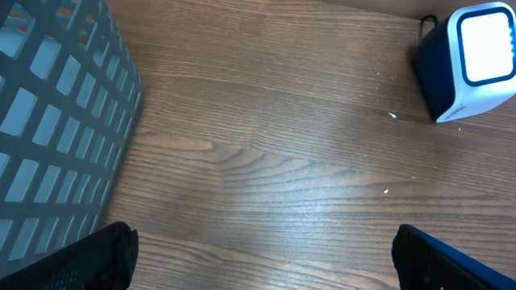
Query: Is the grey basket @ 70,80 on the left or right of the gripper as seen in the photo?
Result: Left
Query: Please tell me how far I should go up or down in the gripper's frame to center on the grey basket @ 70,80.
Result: Up: 3.4cm
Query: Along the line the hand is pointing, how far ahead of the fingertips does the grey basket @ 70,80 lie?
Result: 10.9cm
